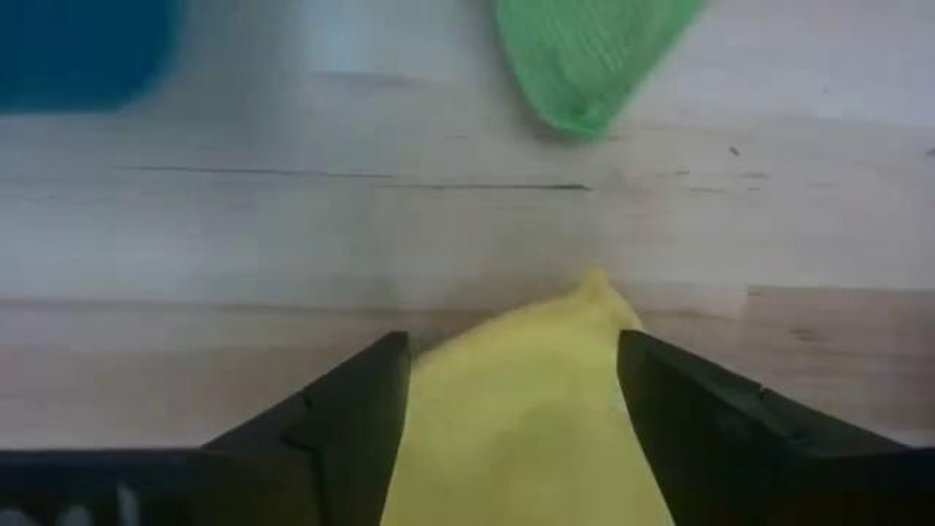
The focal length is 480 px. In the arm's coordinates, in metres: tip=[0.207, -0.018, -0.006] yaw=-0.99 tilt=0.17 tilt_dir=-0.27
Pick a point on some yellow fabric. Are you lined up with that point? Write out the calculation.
Yellow fabric: at (520, 453)
Spot straight below the gripper: (513, 342)
Error right in the image ~ 0.003 m
Error up in the image ~ -0.028 m
Image right, in the arm's axes = (cos(yaw), sin(yaw)) = (cos(-0.99), sin(-0.99)) = (0.549, -0.836)
Image up, in the arm's axes = (-sin(yaw), cos(yaw)) = (0.836, 0.549)
Move = error right * image right + error up * image up = 0.003 * (0.549, -0.836) + (-0.028) * (0.836, 0.549) = (-0.022, -0.018) m
Target = tip + move = (0.207, -0.018) + (-0.022, -0.018) = (0.185, -0.036) m
Distance to move = sqrt((-0.022)**2 + (-0.018)**2) = 0.028 m
Lined up (within 0.02 m)? 0.028 >= 0.02, so no
